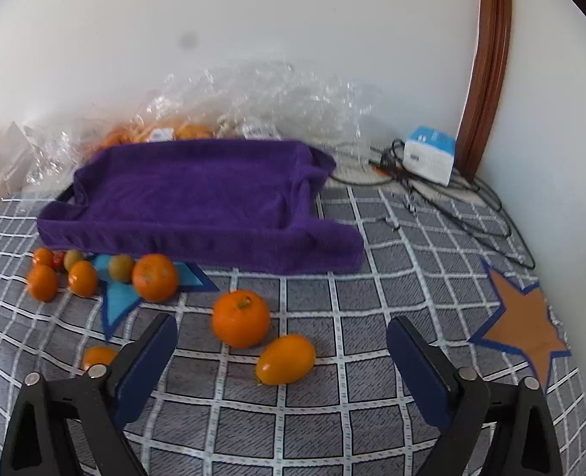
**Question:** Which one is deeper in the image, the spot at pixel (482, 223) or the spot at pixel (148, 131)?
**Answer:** The spot at pixel (148, 131)

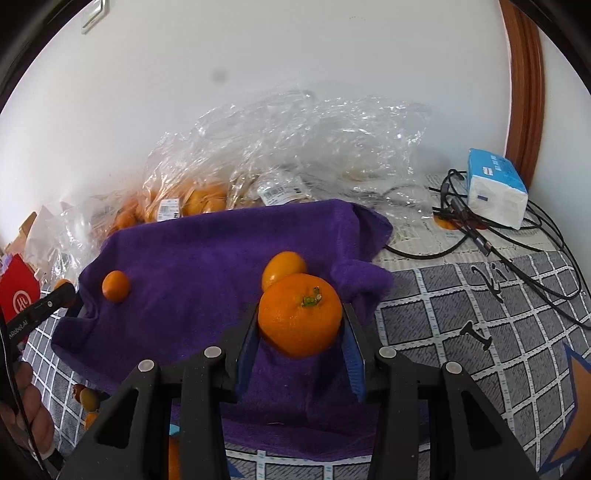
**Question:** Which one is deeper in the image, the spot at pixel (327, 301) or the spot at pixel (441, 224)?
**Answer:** The spot at pixel (441, 224)

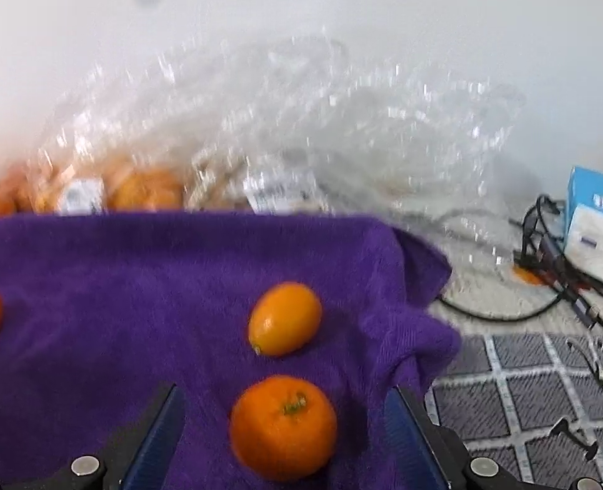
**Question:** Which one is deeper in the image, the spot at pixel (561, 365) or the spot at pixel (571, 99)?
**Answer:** The spot at pixel (571, 99)

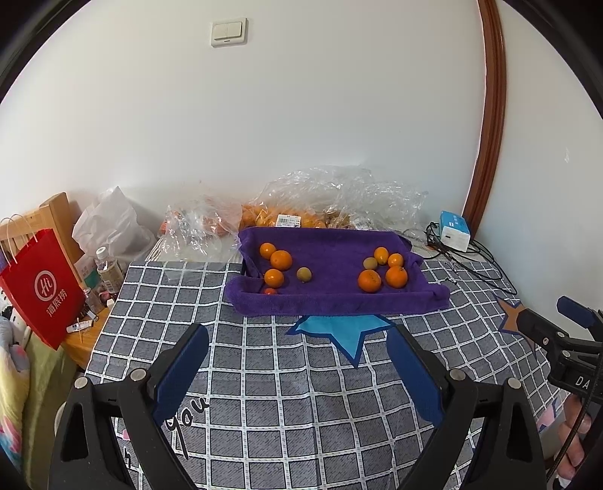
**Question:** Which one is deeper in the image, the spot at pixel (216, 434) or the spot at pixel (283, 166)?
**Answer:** The spot at pixel (283, 166)

